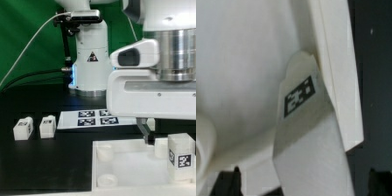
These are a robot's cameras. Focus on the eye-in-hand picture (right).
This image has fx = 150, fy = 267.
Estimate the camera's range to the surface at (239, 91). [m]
around 0.155 m
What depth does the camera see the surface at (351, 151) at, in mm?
around 176 mm
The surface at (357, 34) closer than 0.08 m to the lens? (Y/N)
N
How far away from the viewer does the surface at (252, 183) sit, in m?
around 0.148 m
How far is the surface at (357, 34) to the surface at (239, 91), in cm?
around 12.3 cm
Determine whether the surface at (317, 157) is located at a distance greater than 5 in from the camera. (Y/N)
N
